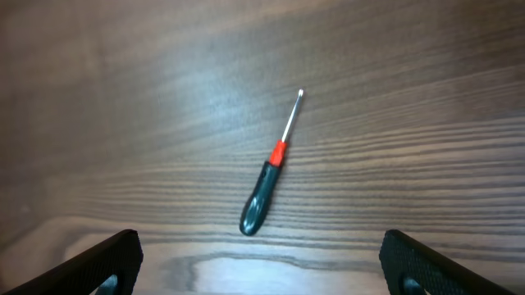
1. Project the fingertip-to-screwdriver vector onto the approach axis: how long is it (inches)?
Close to 5.2 in.
